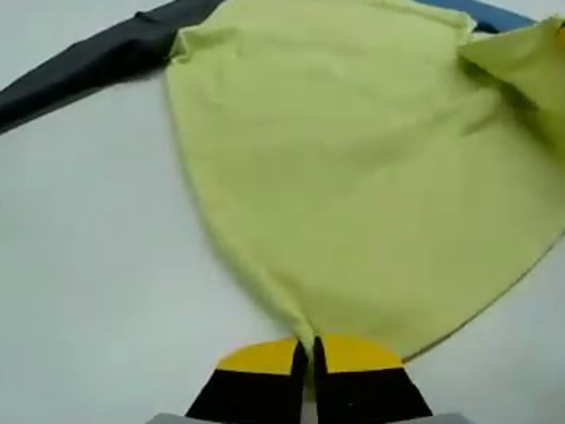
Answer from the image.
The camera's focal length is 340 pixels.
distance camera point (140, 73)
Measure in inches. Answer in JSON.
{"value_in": 8.9}
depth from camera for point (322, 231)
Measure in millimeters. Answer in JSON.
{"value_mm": 151}
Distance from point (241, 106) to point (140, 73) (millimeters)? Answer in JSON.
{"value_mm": 99}
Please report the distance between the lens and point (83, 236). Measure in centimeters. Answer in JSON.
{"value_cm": 14.9}
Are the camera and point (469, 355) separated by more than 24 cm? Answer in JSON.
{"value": false}
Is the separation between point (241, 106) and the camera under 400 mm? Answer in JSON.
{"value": true}
